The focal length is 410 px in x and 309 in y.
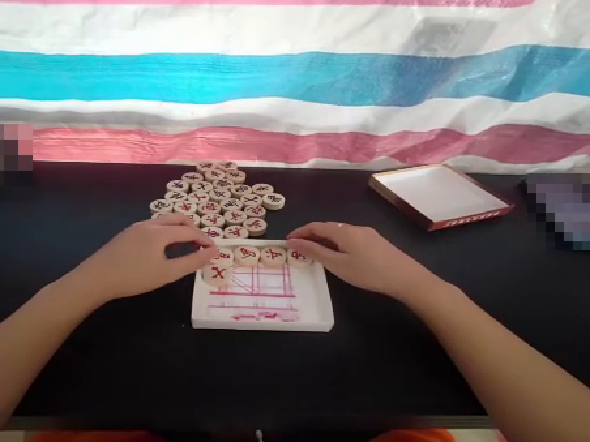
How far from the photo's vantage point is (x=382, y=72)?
0.43 meters

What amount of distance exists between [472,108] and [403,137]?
84mm

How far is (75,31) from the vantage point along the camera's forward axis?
0.34 meters

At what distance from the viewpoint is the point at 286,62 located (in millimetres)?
410

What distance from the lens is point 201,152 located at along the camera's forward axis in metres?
0.54

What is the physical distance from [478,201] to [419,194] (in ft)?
0.25

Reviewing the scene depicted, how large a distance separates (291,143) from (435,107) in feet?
0.57

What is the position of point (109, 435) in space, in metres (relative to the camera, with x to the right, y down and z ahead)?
(-0.185, 0.280, 0.398)

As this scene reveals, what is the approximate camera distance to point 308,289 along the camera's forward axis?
1.314 ft

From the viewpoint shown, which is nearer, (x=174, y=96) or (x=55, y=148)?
(x=174, y=96)

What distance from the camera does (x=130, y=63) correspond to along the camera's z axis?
385 mm

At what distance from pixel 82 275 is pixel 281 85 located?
0.33 metres

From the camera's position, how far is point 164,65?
39.1 centimetres

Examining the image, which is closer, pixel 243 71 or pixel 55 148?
pixel 243 71

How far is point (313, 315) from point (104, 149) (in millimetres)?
393

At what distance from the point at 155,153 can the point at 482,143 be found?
442mm

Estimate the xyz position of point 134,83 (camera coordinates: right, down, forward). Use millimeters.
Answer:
(-170, -193, 411)

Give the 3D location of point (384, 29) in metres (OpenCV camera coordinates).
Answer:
(0.078, -0.229, 0.382)

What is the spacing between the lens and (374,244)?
37.9 cm

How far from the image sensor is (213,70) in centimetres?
40.7
